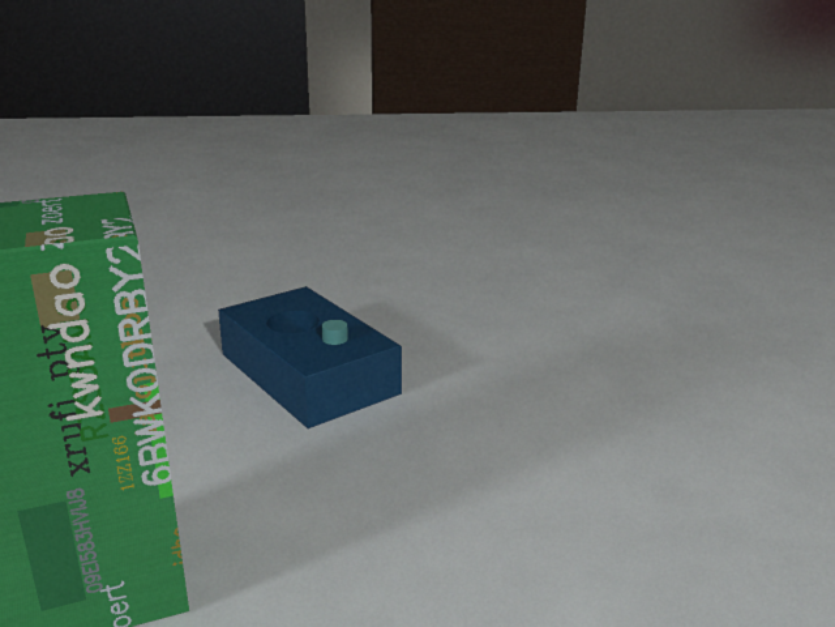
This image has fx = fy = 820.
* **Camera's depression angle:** 25°
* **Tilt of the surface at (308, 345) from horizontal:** 0°
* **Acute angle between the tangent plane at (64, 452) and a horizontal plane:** 90°
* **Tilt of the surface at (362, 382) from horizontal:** 90°
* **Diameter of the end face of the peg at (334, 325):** 1.3cm
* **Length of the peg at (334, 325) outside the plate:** 0.8cm
